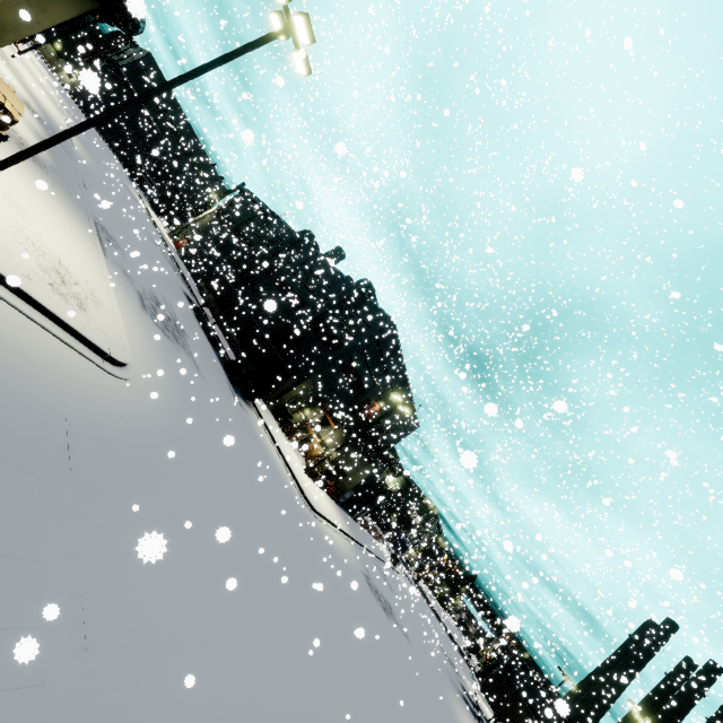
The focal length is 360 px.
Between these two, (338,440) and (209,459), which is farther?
(338,440)

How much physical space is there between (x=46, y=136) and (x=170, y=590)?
26.2 meters

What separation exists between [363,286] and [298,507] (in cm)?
2434

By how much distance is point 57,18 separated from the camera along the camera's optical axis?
12.9 m

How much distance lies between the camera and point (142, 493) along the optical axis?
7625 mm

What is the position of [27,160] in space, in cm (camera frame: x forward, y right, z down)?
(1414, -1306, -784)

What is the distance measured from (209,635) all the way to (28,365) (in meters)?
6.12

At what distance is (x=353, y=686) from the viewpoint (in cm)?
1134

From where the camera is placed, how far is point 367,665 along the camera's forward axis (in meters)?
13.9

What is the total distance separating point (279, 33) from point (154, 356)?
1174cm

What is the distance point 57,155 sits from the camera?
1972 centimetres

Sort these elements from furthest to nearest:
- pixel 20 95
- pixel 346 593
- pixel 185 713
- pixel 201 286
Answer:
1. pixel 201 286
2. pixel 20 95
3. pixel 346 593
4. pixel 185 713

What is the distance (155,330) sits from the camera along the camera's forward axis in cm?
1656

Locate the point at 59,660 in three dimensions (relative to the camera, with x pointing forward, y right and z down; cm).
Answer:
(411, -343, 339)

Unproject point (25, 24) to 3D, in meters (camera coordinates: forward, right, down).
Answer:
(12.64, -11.75, -11.79)

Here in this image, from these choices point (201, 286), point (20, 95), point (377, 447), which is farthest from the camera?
point (377, 447)

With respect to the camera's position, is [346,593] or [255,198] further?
[255,198]

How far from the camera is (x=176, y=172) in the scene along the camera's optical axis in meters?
74.7

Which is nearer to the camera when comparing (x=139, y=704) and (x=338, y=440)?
(x=139, y=704)

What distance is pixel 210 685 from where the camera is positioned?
5949 mm

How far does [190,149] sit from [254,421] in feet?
240

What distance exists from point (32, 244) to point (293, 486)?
58.2 ft

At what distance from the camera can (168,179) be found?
73438mm
